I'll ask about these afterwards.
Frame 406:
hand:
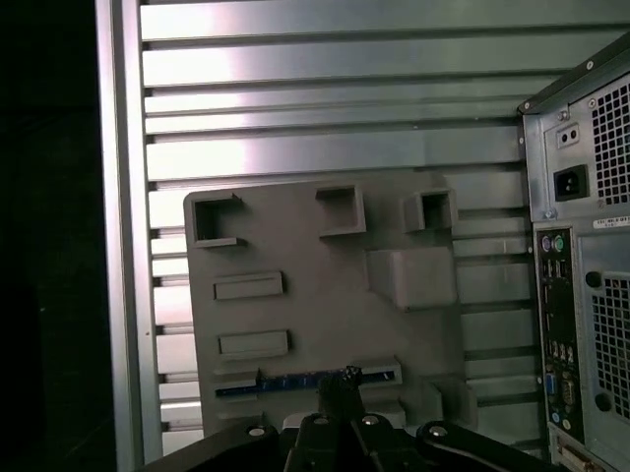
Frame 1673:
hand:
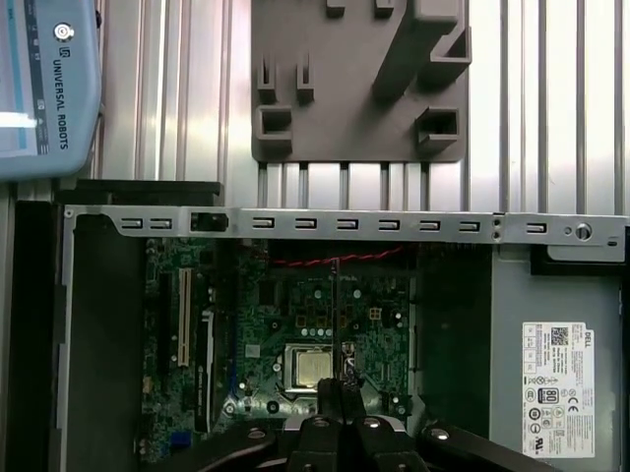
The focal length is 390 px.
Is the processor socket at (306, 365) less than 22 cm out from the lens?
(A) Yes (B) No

(B)

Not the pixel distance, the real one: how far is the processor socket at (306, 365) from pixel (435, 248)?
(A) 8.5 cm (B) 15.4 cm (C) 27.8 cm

(B)

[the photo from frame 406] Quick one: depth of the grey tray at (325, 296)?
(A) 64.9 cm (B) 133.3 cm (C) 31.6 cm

(C)

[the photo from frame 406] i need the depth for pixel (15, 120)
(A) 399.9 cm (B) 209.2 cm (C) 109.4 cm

(C)

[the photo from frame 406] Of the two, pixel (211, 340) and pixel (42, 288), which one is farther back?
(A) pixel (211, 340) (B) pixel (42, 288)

(B)

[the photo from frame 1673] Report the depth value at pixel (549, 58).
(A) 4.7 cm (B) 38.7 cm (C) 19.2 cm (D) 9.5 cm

(B)

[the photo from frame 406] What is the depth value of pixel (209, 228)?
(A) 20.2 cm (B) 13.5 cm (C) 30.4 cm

(C)

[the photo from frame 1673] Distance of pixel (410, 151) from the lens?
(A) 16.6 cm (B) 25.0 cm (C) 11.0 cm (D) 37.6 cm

(D)

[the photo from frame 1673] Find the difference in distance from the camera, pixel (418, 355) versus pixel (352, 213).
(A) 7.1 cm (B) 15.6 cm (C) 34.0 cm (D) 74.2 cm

(B)

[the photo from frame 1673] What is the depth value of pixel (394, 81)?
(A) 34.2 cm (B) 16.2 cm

(A)

